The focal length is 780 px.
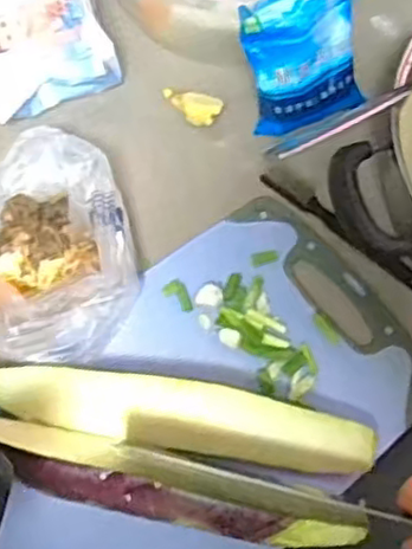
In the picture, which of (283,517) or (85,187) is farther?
(85,187)

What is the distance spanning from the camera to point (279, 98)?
1.995 feet

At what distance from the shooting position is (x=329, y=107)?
2.057 ft

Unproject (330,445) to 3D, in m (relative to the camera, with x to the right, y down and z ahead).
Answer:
(0.085, 0.116, 0.535)

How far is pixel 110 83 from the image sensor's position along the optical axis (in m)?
0.642

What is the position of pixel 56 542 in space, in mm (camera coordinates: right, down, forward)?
(-100, 180, 544)

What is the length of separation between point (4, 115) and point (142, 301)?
18.1cm

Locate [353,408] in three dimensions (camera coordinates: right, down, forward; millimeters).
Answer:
(106, 96, 562)

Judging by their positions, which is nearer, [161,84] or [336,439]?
[336,439]

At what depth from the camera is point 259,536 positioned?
49.9 centimetres

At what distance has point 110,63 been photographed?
0.630m

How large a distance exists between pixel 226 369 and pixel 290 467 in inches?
3.29

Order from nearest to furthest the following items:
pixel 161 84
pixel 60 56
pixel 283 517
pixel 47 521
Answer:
pixel 283 517, pixel 47 521, pixel 60 56, pixel 161 84

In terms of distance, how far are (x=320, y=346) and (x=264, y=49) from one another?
22.6 cm

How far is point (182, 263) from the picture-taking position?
0.605 m

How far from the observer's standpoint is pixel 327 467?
1.765 feet

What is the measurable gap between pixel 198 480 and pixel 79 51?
1.098 ft

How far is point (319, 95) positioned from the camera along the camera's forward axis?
24.38 inches

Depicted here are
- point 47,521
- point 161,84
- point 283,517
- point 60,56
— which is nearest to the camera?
point 283,517

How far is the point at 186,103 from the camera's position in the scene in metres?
0.636

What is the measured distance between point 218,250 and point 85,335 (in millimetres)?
122

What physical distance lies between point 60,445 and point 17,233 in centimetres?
16.7

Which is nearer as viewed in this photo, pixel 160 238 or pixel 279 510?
pixel 279 510
